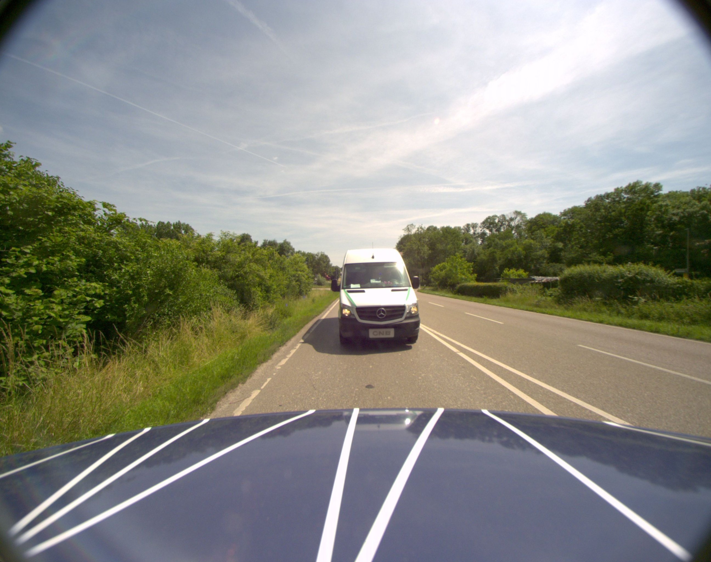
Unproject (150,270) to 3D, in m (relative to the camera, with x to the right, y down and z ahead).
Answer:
(-4.56, -0.29, 5.51)

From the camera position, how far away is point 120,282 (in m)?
5.62

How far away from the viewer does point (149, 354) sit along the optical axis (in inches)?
201

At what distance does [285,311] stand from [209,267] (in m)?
4.04

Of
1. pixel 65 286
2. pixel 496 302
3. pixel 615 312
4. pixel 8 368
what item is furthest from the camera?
pixel 496 302

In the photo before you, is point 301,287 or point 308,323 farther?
point 301,287

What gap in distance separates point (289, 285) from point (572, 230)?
223ft

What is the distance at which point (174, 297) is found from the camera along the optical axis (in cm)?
533

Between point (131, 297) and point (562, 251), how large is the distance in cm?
7547

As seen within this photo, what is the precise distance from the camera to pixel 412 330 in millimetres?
6002

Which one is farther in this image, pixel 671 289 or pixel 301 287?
pixel 301 287

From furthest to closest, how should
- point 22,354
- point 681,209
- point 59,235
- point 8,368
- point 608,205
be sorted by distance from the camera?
point 608,205
point 681,209
point 59,235
point 22,354
point 8,368

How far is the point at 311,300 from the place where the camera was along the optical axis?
21644mm

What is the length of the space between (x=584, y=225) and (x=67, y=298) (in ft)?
237

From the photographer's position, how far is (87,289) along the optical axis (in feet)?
15.6

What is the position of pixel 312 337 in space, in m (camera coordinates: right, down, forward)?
(-1.36, 1.66, 7.71)

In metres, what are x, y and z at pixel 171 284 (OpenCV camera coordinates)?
(-3.98, 0.02, 5.36)

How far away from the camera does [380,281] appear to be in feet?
26.9

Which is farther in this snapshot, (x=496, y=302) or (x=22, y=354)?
(x=496, y=302)

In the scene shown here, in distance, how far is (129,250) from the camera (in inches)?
230

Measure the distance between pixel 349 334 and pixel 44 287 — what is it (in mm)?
5229

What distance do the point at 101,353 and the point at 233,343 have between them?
2.74 m

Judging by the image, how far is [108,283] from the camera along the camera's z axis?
555 centimetres
